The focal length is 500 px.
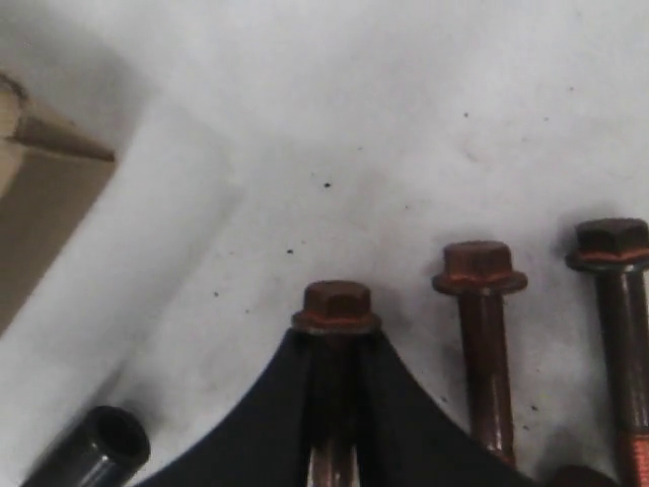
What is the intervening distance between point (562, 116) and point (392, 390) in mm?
78

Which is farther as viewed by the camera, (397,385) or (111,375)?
(111,375)

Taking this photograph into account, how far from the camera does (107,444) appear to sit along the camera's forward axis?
0.114 m

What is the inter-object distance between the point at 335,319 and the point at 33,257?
6.7 cm

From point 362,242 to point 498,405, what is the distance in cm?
4.8

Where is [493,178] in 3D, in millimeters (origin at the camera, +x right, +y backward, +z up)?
(40, -121, 10)

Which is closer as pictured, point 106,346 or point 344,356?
point 344,356

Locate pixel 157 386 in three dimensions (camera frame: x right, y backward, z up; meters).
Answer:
(-0.041, -0.125, -0.041)

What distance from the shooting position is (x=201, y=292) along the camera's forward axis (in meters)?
0.123

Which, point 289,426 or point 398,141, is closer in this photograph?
point 289,426

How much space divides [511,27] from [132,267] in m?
0.108

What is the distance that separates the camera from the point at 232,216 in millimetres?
123

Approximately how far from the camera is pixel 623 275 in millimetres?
109

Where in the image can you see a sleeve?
[95,447]

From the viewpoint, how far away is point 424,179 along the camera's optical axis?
0.397 feet

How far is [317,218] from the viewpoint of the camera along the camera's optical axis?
122 millimetres

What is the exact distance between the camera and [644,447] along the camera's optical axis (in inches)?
4.45

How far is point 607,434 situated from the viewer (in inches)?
4.80
